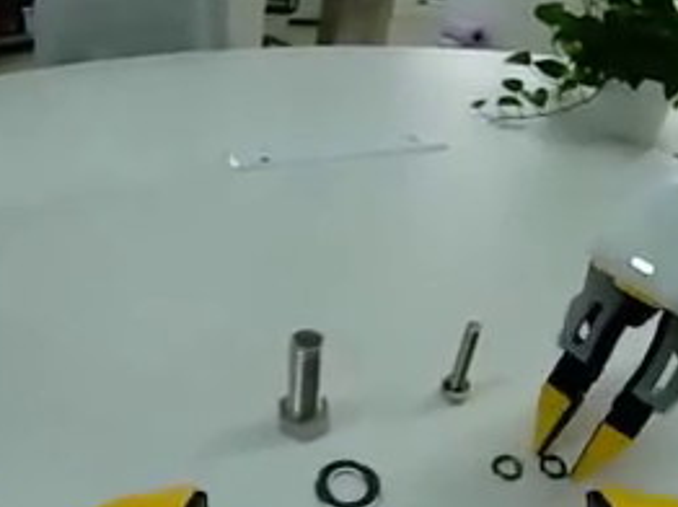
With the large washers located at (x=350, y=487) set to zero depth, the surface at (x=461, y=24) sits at 335 centimeters.
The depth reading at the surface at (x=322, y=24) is 352 centimeters.
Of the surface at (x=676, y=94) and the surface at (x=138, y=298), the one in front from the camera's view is the surface at (x=138, y=298).
